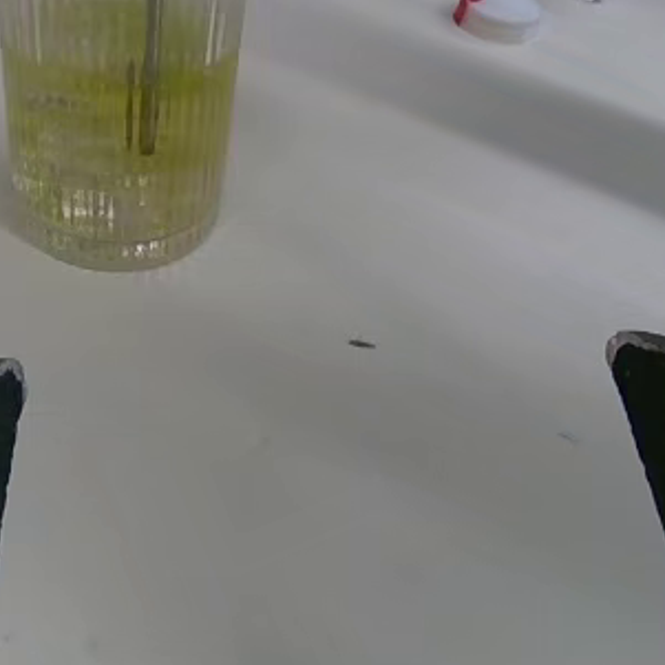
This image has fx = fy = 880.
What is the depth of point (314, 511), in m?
0.22
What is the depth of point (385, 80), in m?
0.38
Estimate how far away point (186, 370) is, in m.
0.26
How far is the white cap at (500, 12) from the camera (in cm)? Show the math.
Real size ≈ 3.9 cm
Edge pixels: (461, 0), (538, 25)
Size in pixels = √((538 − 461)² + (25 − 0)²) = 81 px
Depth = focal length × real size ÷ size in pixels = 880 × 3.9 ÷ 81 = 42.4 cm
